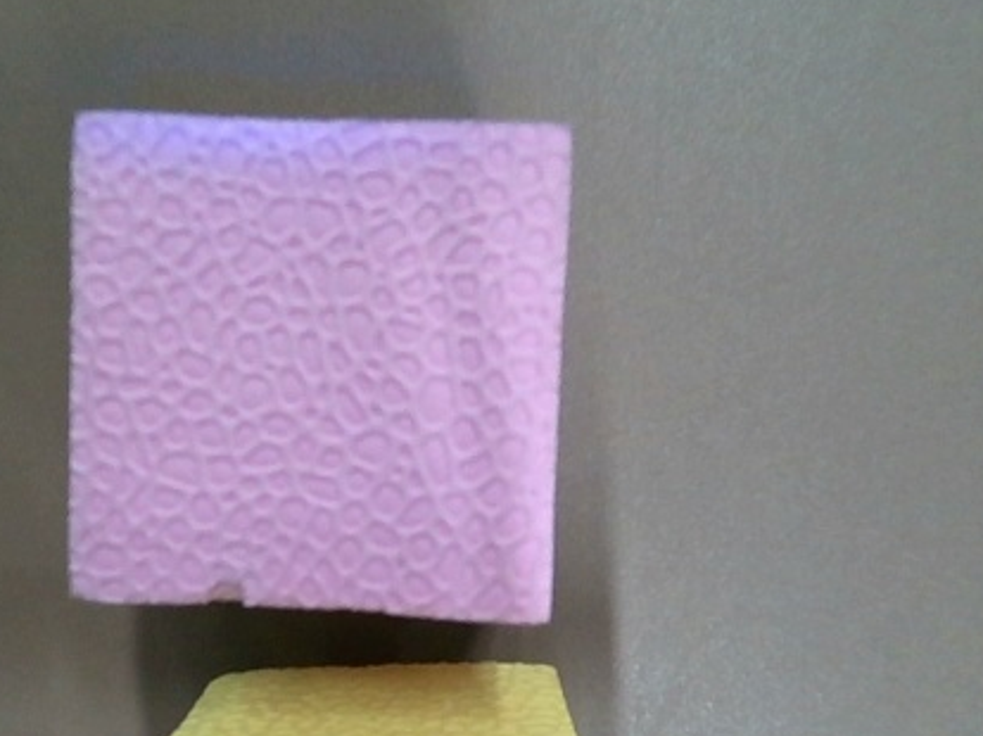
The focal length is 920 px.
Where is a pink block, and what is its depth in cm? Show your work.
Pixel: (314, 347)
Opposite edges: (71, 358), (558, 374)
Apparent size = sqrt((558 - 71)^2 + (374 - 358)^2) = 487 px
Actual size: about 5.9 cm
Depth = focal length * actual size / apparent size = 920 * 5.9 / 487 = 11.1 cm
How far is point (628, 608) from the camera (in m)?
0.174
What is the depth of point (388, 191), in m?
0.110
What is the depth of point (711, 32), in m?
0.164
